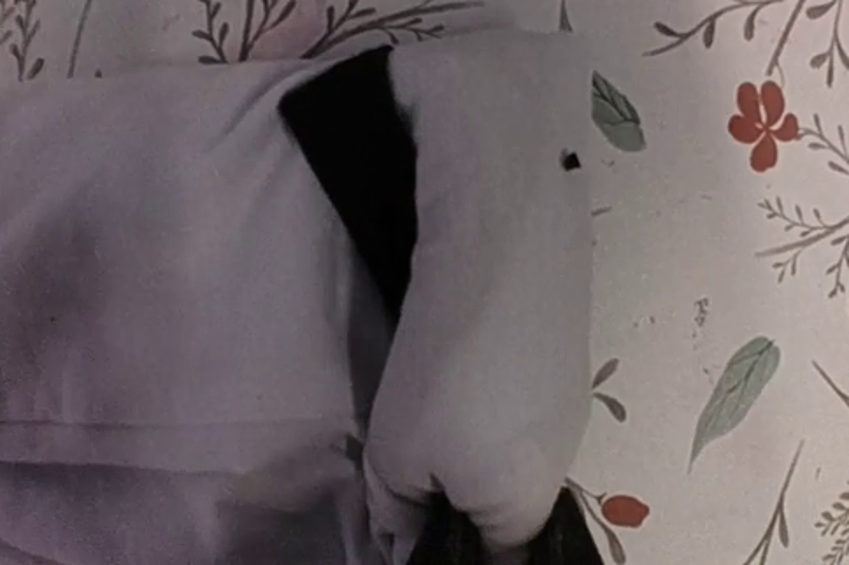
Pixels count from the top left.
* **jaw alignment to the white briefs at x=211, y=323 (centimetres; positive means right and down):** (-4.8, -3.2)
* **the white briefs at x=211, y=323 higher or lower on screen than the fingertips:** higher
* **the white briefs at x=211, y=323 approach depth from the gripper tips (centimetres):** 0.9
